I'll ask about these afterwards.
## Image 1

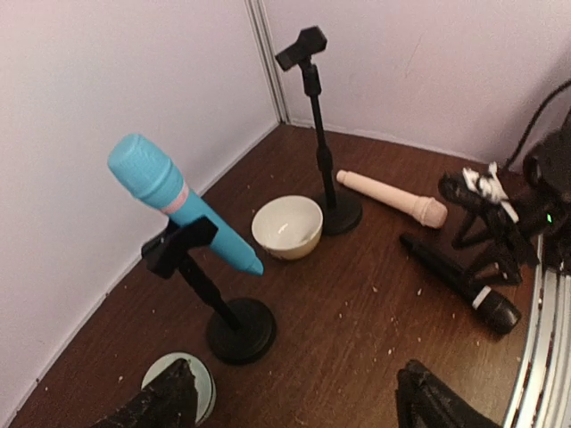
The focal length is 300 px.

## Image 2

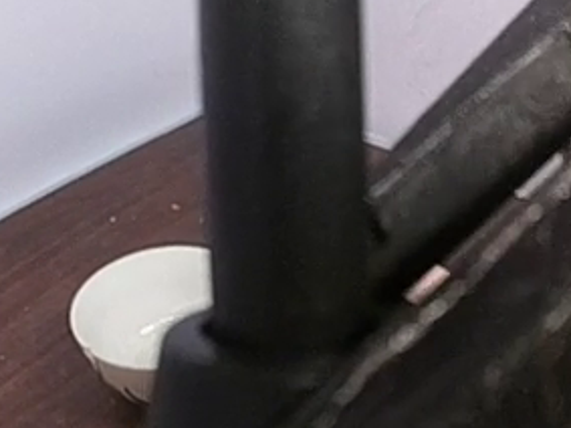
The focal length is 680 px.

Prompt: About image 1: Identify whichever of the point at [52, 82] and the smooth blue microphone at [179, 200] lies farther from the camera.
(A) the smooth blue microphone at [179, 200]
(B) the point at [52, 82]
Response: (B)

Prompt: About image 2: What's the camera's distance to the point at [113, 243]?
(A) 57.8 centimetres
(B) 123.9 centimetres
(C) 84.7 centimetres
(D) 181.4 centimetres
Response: (A)

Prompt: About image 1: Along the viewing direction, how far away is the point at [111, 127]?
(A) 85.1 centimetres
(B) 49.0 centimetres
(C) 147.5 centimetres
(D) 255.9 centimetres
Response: (B)

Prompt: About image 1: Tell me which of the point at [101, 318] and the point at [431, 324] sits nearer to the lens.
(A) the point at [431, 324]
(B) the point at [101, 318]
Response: (A)

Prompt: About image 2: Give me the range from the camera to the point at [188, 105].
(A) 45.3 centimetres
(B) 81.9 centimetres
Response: (B)

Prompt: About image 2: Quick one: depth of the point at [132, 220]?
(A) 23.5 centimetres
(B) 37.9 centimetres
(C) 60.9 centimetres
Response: (C)

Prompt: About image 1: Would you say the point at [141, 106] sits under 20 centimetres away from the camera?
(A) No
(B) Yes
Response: (A)

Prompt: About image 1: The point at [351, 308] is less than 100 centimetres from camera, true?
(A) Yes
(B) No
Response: (A)

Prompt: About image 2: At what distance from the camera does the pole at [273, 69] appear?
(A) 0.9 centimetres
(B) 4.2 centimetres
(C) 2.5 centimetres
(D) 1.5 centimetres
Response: (B)

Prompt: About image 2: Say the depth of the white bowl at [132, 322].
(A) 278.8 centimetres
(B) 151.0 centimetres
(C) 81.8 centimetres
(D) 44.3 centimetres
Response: (D)

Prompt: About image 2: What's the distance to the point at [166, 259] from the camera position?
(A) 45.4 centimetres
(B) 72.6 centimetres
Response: (A)

